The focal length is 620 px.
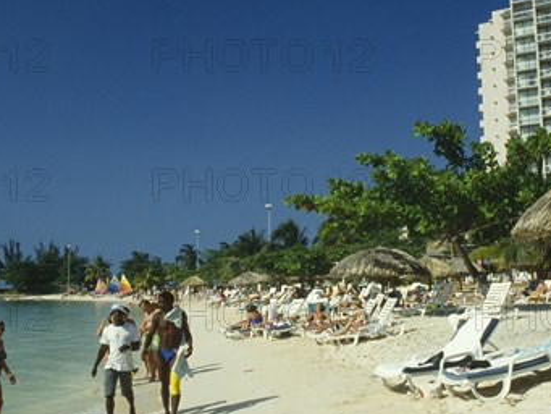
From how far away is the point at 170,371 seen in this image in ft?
22.4

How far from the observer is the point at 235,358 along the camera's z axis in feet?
43.7

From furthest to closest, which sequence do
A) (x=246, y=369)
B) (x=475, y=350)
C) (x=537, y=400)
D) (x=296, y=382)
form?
(x=246, y=369) > (x=296, y=382) > (x=475, y=350) > (x=537, y=400)

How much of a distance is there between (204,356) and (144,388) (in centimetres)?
389

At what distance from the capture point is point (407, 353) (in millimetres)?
10195

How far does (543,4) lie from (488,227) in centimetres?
6840

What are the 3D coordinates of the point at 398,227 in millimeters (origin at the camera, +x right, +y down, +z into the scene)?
(3044, 505, 15198)

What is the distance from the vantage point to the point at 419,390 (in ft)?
23.2

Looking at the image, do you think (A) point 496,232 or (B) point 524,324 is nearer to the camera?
(B) point 524,324

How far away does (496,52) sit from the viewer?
7564 centimetres

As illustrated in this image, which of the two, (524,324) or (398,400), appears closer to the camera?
(398,400)

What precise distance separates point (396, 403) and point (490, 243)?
9538 millimetres

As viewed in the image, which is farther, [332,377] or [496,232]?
[496,232]

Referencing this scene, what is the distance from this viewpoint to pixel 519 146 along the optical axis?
1476cm

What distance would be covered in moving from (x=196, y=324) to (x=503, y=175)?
56.9ft

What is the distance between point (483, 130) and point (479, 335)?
244 ft

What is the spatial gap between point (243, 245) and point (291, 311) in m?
49.8

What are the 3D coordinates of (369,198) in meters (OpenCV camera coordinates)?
(2.28, -0.21, 14.96)

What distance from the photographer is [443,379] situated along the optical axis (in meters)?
6.51

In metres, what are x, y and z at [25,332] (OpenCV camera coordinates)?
(-11.66, 5.86, 29.62)

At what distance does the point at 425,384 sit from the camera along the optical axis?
696 centimetres

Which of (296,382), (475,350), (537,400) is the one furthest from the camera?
(296,382)

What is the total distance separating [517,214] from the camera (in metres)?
14.7
